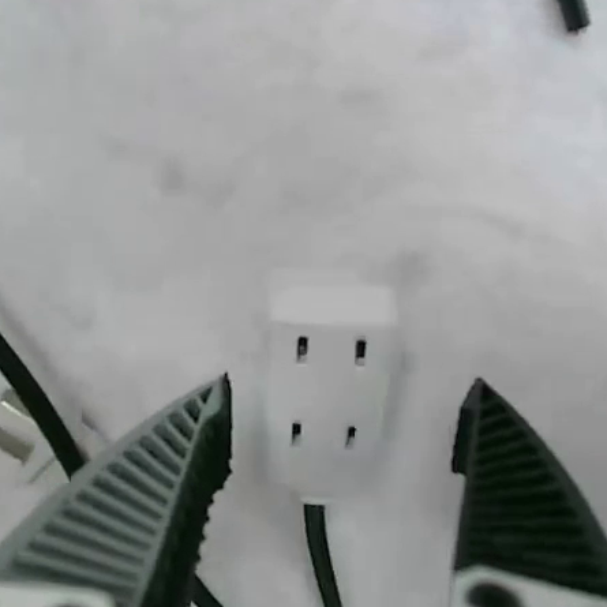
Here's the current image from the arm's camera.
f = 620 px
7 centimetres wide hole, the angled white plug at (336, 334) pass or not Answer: Yes.
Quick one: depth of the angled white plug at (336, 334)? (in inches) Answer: 5.5
